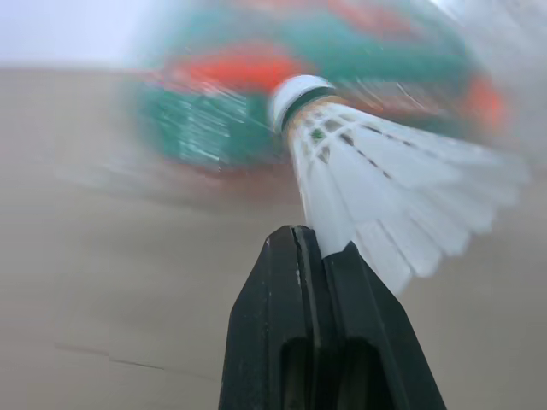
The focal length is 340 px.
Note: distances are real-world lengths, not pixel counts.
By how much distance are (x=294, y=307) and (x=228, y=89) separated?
164 millimetres

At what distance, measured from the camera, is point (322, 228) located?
0.079m

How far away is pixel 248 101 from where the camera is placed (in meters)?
0.195

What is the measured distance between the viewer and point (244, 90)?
0.635 feet

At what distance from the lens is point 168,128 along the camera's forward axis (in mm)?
208

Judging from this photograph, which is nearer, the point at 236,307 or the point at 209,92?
the point at 236,307

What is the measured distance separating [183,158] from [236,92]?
5.3cm

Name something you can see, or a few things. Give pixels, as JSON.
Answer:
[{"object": "shuttlecock", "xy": [385, 179]}]

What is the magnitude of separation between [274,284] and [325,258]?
0.013m

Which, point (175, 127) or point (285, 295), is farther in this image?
point (175, 127)

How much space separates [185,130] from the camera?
20.6 cm

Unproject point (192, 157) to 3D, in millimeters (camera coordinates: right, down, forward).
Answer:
(-51, -31, 209)

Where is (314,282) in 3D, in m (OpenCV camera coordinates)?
(0.008, 0.015, 0.066)

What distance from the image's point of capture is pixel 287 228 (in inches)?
3.13

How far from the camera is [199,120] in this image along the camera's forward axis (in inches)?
7.97

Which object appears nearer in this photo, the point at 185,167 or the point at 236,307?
the point at 236,307

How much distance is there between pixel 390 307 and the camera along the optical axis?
2.45 inches

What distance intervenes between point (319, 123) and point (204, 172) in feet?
0.424
